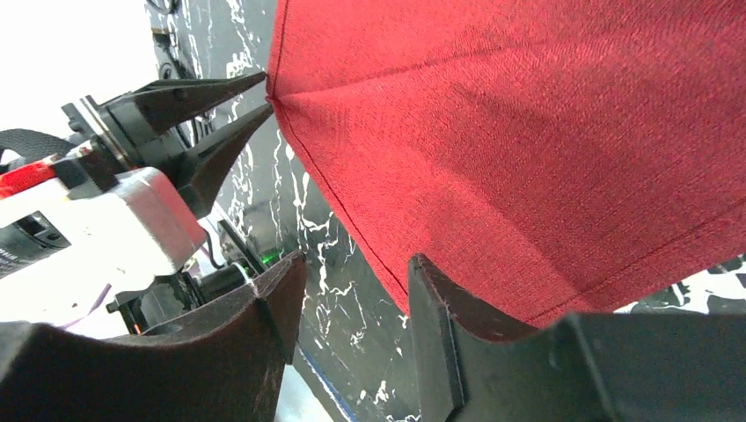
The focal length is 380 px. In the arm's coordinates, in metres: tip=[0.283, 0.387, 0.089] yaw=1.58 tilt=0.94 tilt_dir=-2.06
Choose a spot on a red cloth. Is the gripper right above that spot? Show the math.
Red cloth: pixel (514, 131)
Spot straight below the gripper: (458, 211)
Error right in the image ≈ 0.022 m
Error up in the image ≈ 0.044 m
Image right, in the arm's axes = (cos(yaw), sin(yaw)) = (cos(1.58), sin(1.58)) = (-0.009, 1.000)
Image up, in the arm's axes = (-sin(yaw), cos(yaw)) = (-1.000, -0.009)
Move = error right × image right + error up × image up = 0.022 × (-0.009, 1.000) + 0.044 × (-1.000, -0.009) = (-0.044, 0.022) m
Target = tip + move = (0.283, 0.387) + (-0.044, 0.022) = (0.239, 0.409) m
Distance to move = √((-0.044)² + 0.022²) = 0.049 m
Lined up (within 0.02 m)? 0.049 ≥ 0.02, so no
